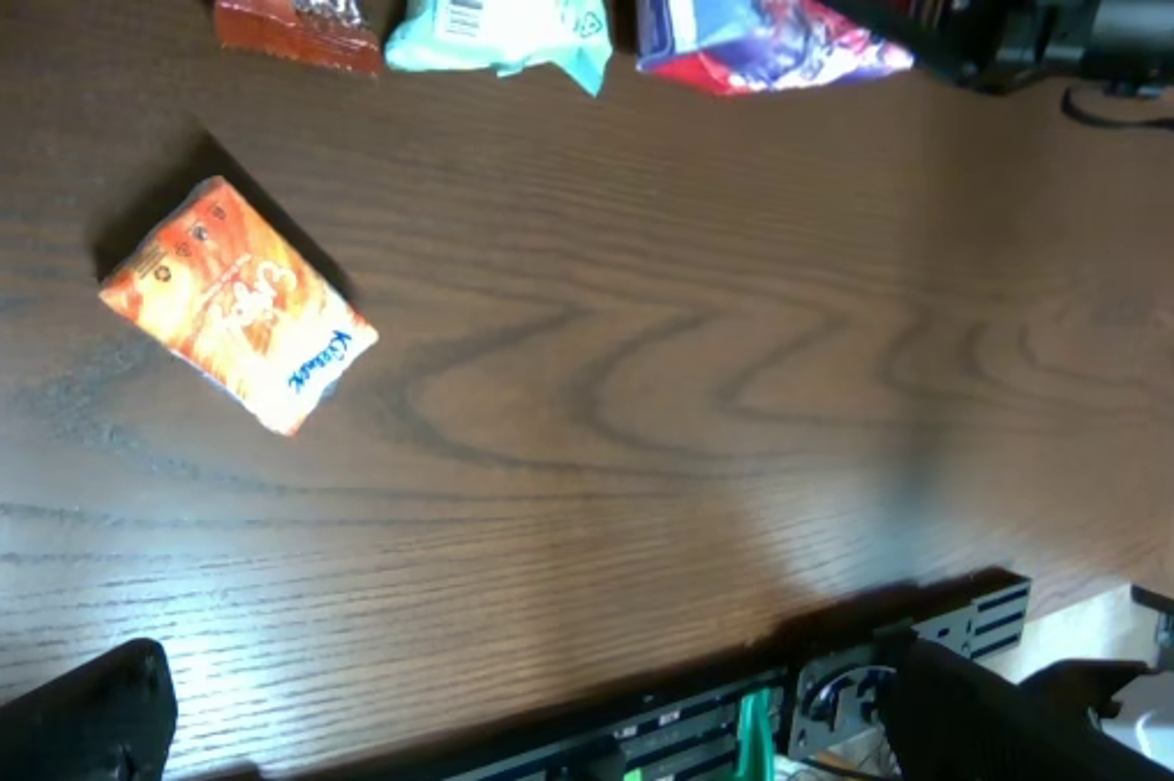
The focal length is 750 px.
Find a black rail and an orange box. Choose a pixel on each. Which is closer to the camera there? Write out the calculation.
Black rail: pixel (673, 729), depth ≈ 41.6 cm
Orange box: pixel (236, 306), depth ≈ 23.7 cm
Comparison: 23.7 < 41.6
Closer: orange box
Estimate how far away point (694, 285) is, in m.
0.384
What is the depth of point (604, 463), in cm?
37.3
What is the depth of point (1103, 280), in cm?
63.3
